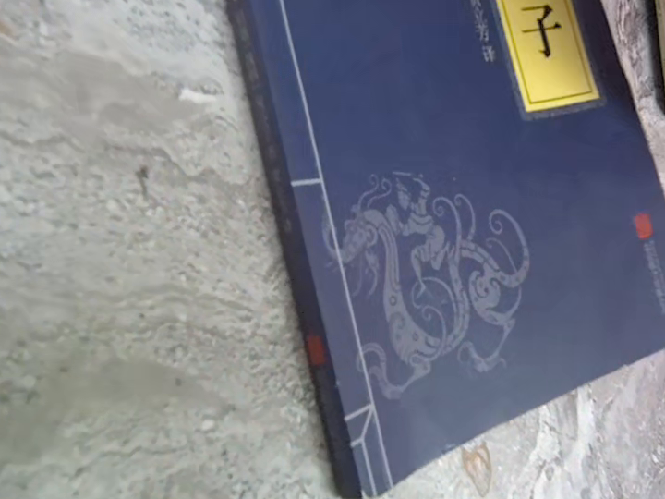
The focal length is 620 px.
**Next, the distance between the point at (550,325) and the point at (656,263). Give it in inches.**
2.7 inches or so.

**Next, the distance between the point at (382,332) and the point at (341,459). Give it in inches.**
1.1 inches or so.

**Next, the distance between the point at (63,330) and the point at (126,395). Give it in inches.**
0.6 inches or so.

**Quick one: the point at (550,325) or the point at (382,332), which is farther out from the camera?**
Looks like the point at (550,325).

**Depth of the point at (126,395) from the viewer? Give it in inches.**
Roughly 4.5 inches.

